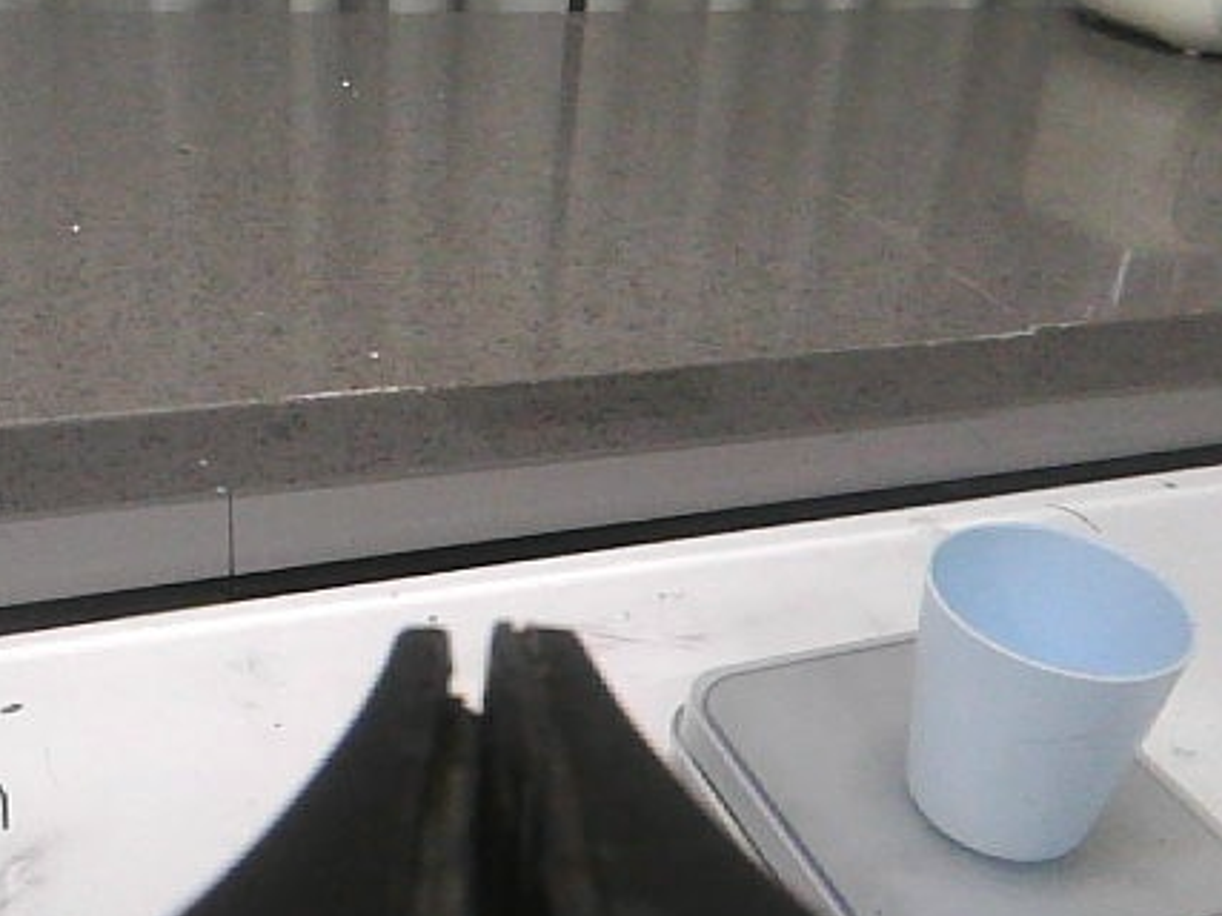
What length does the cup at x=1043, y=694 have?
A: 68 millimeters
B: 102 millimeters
B
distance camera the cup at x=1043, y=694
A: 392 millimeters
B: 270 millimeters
A
